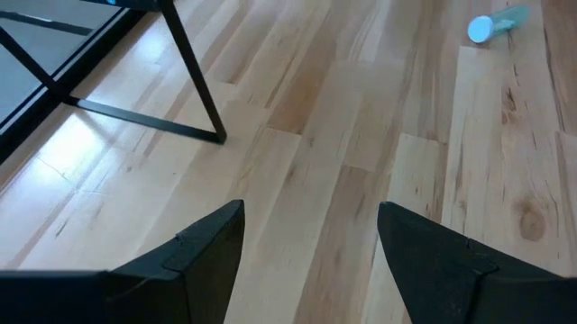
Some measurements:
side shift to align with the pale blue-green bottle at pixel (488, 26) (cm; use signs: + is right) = +20.1
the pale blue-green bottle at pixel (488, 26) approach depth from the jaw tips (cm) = 24.6
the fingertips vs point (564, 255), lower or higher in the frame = higher
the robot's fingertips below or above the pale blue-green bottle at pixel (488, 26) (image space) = below
